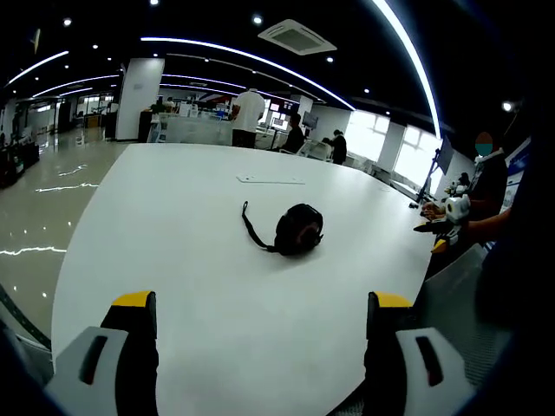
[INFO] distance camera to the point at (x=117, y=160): 52 centimetres.
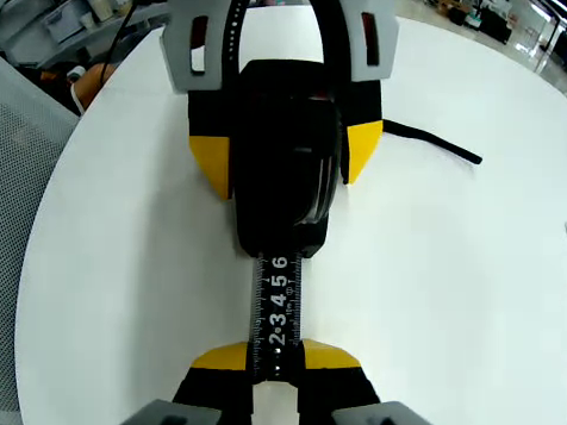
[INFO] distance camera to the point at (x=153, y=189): 17 centimetres.
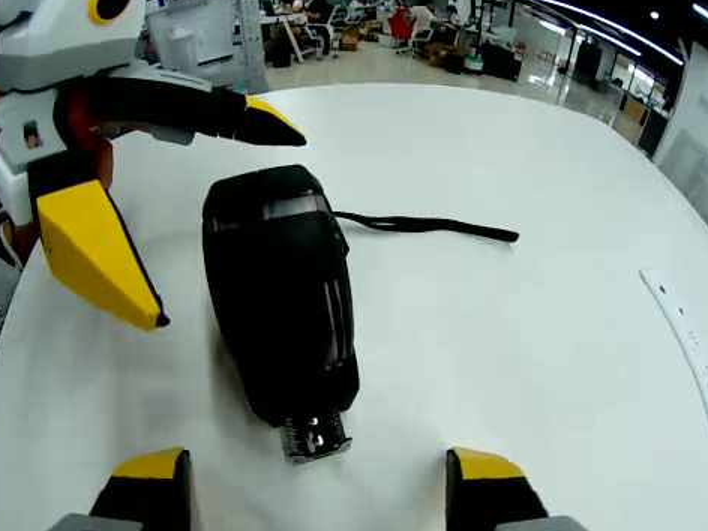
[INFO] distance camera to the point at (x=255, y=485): 11 centimetres.
